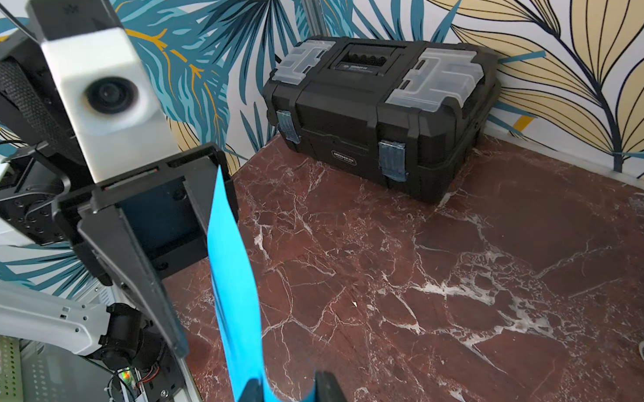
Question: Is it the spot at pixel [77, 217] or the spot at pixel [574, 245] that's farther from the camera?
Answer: The spot at pixel [574, 245].

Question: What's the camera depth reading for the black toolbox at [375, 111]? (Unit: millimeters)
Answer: About 492 millimeters.

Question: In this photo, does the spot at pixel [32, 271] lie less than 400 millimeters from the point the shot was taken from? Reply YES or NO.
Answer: NO.

